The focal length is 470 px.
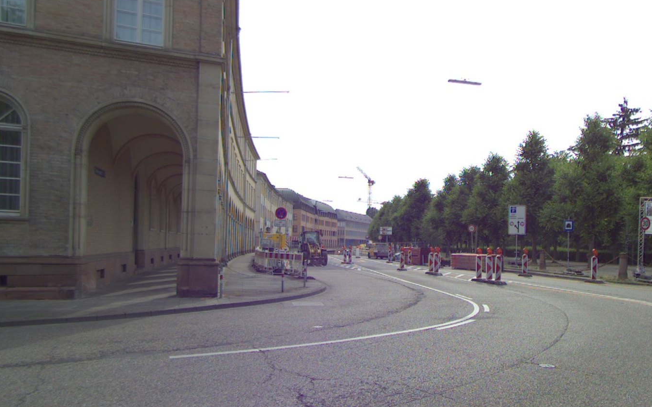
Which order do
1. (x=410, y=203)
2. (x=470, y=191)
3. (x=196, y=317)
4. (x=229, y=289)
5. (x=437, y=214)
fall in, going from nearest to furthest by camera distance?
1. (x=196, y=317)
2. (x=229, y=289)
3. (x=470, y=191)
4. (x=437, y=214)
5. (x=410, y=203)

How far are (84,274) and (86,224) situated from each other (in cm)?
132

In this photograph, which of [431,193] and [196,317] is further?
[431,193]

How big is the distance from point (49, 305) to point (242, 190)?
45839mm

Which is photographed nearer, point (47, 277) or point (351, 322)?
point (351, 322)

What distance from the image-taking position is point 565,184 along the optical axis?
33.3 meters

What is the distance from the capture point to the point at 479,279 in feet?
68.1

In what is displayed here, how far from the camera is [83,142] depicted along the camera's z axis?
12392 millimetres

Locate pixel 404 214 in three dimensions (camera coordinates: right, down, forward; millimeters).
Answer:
(12506, 1664, 74550)

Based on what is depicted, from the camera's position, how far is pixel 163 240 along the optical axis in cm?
2732

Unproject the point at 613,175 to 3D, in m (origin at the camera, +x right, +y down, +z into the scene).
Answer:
(20.33, -1.91, 32.47)

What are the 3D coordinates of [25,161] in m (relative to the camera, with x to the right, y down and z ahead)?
(-6.96, -0.92, 11.61)

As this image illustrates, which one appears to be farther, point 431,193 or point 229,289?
point 431,193

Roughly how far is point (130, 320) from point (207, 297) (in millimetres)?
2991

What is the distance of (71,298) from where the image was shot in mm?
11037

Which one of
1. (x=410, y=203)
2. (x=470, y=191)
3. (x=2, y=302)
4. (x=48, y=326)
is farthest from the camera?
(x=410, y=203)

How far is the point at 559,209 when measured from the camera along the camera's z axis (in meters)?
33.3

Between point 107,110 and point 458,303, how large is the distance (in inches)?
397

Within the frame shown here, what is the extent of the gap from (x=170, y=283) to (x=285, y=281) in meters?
4.26

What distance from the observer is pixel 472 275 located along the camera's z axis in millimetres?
22060

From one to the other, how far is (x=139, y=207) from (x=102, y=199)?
6.69 meters

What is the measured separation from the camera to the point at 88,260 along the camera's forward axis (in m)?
13.0

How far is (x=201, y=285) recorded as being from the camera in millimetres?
12305
